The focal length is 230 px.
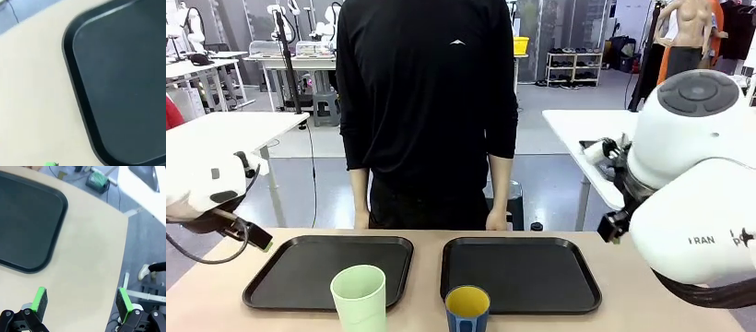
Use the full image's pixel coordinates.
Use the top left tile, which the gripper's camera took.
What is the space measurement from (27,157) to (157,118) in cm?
21.1

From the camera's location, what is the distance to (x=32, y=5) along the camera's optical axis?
5.303ft

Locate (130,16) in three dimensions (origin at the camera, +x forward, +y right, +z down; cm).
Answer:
(34.9, 7.3, -10.6)

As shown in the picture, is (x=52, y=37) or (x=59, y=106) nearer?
(x=59, y=106)

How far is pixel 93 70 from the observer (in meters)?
0.346

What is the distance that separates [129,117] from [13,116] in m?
0.198

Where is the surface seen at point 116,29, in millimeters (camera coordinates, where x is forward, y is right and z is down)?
(351, 51, -84)

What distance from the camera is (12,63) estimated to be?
413 mm

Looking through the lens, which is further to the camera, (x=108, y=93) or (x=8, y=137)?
(x=8, y=137)

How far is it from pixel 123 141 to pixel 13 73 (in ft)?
0.755

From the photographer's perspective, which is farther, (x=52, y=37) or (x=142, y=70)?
(x=52, y=37)

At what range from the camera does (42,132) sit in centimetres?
35.2

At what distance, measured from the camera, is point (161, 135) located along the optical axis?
0.285 metres

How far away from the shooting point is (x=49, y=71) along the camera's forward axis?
377 mm

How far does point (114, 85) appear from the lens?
32.7 cm

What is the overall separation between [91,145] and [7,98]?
182 mm

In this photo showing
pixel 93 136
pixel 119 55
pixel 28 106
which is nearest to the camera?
pixel 93 136

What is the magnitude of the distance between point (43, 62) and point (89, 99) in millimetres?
109

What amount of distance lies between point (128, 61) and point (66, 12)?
0.155m

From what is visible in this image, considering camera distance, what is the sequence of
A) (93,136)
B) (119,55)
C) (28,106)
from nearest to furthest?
(93,136) → (119,55) → (28,106)

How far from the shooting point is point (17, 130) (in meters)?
0.370

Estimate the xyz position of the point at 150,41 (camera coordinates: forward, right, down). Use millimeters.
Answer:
(326, 98, -63)

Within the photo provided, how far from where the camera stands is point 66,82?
0.361 meters
